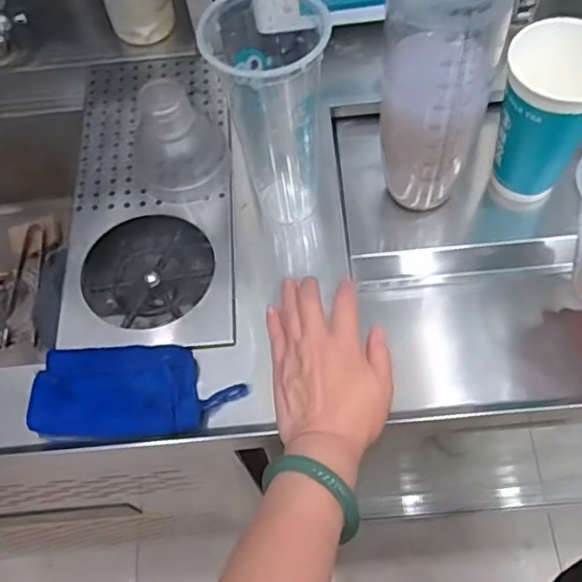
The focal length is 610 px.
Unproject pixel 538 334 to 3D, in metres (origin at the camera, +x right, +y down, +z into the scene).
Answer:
(0.225, 0.041, 0.546)

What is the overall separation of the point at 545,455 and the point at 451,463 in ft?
0.581

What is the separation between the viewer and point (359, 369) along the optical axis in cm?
43.2

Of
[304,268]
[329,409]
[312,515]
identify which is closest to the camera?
[312,515]

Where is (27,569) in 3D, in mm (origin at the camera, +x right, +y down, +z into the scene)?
(-475, 504, 1077)

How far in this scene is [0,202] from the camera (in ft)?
2.654

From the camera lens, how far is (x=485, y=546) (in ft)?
3.464

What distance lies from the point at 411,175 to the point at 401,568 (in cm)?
77.6

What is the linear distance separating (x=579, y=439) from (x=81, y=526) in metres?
0.869

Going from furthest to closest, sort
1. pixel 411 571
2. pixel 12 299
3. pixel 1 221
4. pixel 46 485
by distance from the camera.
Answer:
pixel 411 571, pixel 1 221, pixel 12 299, pixel 46 485

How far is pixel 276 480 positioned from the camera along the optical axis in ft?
1.247

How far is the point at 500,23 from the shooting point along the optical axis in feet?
1.402

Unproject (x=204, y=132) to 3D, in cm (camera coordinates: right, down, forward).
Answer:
(-7.9, -14.4, 58.0)

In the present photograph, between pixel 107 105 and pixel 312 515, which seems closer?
pixel 312 515

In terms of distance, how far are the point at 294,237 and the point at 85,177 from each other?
0.212m

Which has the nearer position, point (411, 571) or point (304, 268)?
point (304, 268)

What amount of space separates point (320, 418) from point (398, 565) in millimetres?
757

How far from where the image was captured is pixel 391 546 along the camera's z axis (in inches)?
41.52

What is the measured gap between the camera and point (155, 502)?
751 mm

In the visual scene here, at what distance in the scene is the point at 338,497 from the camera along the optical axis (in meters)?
0.369

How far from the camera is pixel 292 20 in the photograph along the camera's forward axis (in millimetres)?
599

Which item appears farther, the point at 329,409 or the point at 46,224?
the point at 46,224

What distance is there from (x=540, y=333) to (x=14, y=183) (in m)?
0.653
